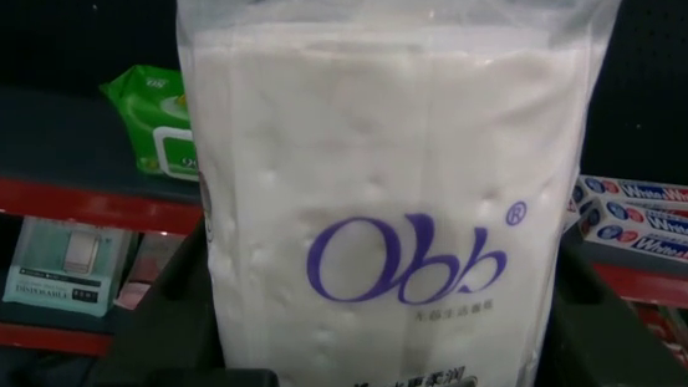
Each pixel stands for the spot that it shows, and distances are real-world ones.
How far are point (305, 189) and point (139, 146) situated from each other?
1.294 ft

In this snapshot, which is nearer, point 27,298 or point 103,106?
point 103,106

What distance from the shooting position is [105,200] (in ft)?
1.39

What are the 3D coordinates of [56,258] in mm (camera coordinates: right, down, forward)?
(-508, 115, 701)

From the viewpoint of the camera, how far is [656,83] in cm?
58.8

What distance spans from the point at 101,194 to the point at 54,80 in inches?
7.76

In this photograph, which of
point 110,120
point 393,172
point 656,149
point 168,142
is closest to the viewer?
point 393,172

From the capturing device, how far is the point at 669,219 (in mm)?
507

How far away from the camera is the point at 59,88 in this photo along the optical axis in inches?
19.71

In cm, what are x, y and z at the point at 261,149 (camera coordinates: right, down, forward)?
(-1.2, -0.6, 5.9)

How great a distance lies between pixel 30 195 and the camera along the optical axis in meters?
0.42

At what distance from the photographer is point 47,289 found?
696 mm

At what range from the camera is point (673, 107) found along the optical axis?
606mm

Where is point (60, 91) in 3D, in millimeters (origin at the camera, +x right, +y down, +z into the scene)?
(-356, -128, 499)

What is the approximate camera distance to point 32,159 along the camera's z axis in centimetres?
42.8

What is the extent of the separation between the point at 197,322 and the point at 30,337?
2.780 feet

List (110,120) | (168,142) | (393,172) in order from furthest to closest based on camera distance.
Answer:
(110,120), (168,142), (393,172)

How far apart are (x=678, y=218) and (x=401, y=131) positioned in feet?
2.01

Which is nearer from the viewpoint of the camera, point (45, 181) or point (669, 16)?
point (45, 181)

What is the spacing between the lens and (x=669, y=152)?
2.109 feet

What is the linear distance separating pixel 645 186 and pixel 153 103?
0.60 metres

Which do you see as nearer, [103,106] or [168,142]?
[168,142]
